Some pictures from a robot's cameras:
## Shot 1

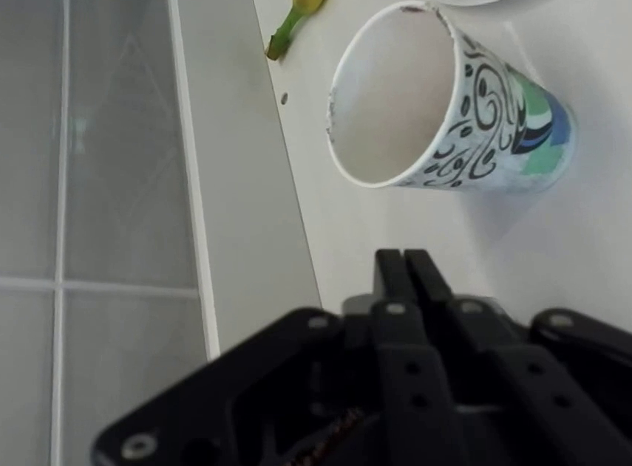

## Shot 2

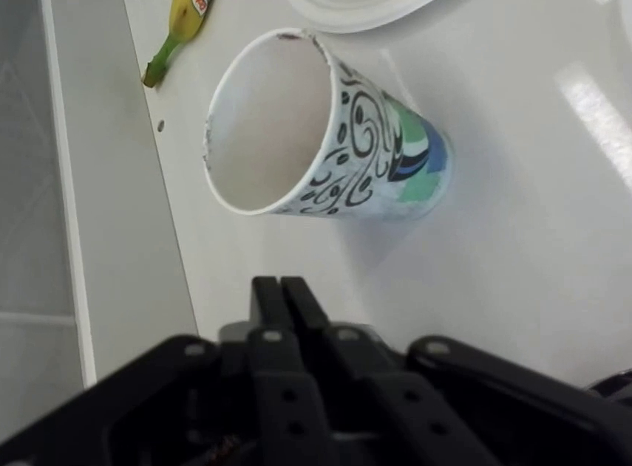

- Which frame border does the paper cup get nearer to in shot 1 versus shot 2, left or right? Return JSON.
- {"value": "right"}
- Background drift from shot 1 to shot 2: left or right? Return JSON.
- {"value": "left"}
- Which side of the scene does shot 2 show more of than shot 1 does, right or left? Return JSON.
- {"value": "right"}
